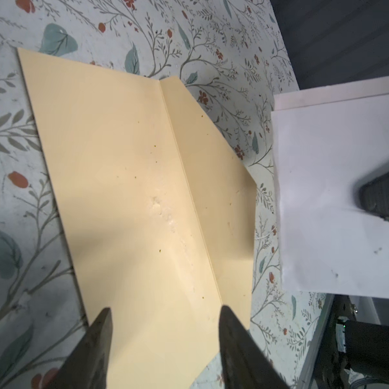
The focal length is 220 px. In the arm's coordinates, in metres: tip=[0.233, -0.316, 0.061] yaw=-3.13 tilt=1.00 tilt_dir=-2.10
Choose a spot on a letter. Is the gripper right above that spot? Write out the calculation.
Letter: at (352, 202)
Spot straight below the gripper: (112, 310)
Error right in the picture ≈ 0.115 m
Error up in the picture ≈ 0.060 m
Picture right, in the arm's axes = (cos(yaw), sin(yaw)) = (cos(-3.13), sin(-3.13)) = (-1.000, -0.012)
Picture up, in the arm's axes = (-sin(yaw), cos(yaw)) = (0.012, -1.000)
Move = error right · picture right + error up · picture up = 0.115 · (-1.000, -0.012) + 0.060 · (0.012, -1.000) = (-0.114, -0.061) m
New position = tip + move = (0.233, -0.316) + (-0.114, -0.061) = (0.119, -0.377) m
Length of the move = √((-0.114)² + (-0.061)²) = 0.129 m
Lined up (within 0.02 m)? 0.129 ≥ 0.02, so no
